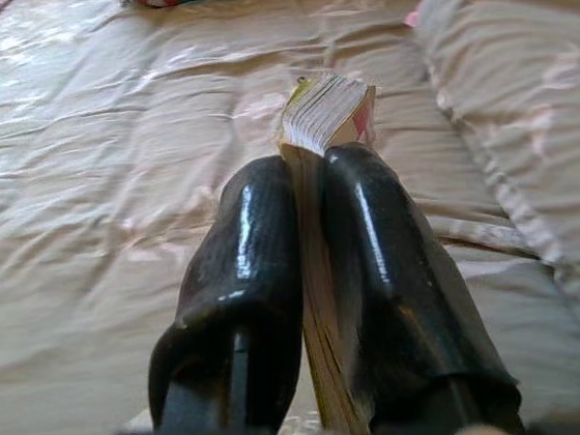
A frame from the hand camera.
Operator: How much extra distance from the camera does the point at [10, 369] have compared with the thin paperback book at [327, 113]?
a. 19.6 in
b. 9.2 in
Robot: b
Operator: camera to the point at [547, 202] distance pls
a. 6.7 in
b. 3.7 in
c. 11.9 in
Robot: c
Operator: Quick one: depth of the point at [470, 58]?
a. 8.8 in
b. 16.7 in
Robot: b
